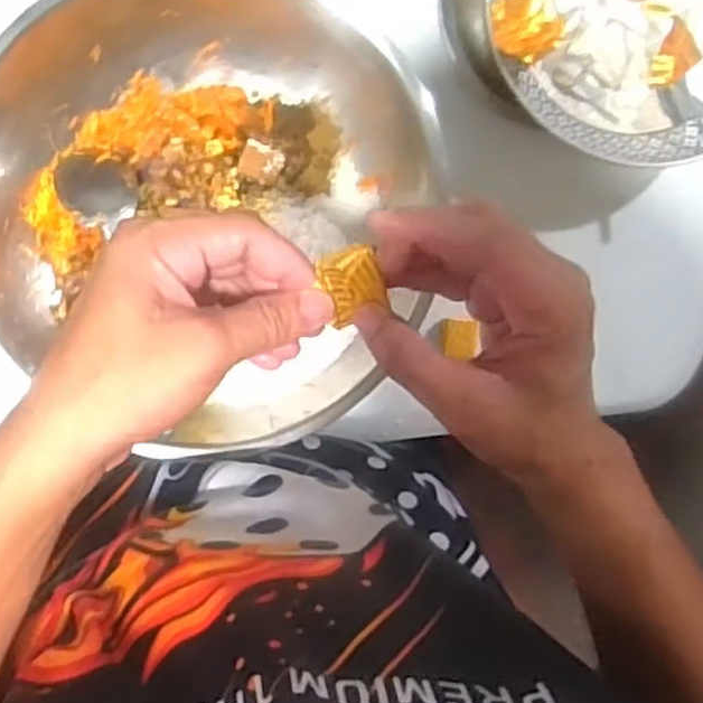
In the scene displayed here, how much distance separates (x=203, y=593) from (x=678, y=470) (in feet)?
4.57

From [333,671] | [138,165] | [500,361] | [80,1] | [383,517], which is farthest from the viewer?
[138,165]

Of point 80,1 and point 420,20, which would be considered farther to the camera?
point 420,20

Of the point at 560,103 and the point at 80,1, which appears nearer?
the point at 80,1

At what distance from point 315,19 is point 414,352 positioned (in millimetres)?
308

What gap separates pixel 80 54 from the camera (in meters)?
0.53

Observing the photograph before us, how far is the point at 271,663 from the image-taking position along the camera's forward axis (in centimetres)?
30.3

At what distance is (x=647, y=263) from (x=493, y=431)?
38.2cm

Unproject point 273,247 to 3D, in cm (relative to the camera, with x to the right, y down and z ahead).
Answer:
(-3.1, -4.0, 31.7)

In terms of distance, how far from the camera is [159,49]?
0.56m

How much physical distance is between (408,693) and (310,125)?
414mm

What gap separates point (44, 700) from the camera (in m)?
0.31

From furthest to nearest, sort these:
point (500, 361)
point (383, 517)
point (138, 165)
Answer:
1. point (138, 165)
2. point (383, 517)
3. point (500, 361)

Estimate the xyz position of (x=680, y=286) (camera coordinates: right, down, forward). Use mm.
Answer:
(245, -51, 664)

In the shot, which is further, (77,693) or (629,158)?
(629,158)

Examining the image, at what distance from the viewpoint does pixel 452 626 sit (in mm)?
342

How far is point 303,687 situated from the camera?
11.40 inches

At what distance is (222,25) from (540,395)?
36.0 cm

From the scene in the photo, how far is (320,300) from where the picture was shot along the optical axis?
327mm

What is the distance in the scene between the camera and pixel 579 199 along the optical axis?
25.87 inches

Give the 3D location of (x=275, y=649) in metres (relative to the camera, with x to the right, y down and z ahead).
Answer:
(-0.029, 0.110, 0.309)

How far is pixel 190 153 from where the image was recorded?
57.5 cm

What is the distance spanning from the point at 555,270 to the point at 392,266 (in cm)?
6.3
